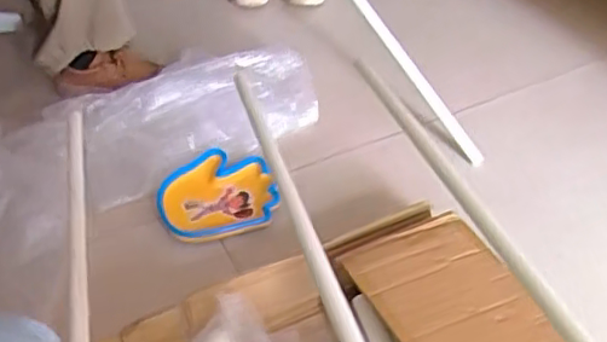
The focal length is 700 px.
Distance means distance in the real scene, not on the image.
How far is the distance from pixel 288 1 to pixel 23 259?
2.604 ft

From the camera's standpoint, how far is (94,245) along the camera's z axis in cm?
100.9

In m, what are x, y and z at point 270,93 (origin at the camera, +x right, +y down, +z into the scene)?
(-0.059, -0.134, 1.222)

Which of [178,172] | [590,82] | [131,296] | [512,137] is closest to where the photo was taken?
[131,296]

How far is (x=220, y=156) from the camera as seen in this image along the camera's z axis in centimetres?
111.9

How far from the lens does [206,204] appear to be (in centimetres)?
104.4

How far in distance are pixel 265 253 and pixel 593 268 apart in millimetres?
452

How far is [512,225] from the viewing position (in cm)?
105.9

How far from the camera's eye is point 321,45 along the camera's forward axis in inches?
59.12

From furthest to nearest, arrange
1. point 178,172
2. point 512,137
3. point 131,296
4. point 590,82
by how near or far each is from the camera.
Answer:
1. point 590,82
2. point 512,137
3. point 178,172
4. point 131,296

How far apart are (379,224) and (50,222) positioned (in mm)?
461

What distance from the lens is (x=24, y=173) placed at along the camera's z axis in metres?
0.970

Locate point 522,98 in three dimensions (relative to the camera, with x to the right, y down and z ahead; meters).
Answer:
(0.370, -0.123, 1.256)

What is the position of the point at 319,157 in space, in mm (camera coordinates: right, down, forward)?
(25, -21, 1148)

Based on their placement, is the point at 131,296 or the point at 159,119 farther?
the point at 159,119

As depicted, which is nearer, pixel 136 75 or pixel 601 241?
pixel 601 241

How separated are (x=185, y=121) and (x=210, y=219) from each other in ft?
0.618

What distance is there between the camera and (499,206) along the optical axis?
1.085m

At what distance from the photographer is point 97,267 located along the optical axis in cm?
99.7

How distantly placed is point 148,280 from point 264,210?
196 millimetres

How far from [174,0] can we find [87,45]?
11.25 inches

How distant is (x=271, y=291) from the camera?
906 millimetres
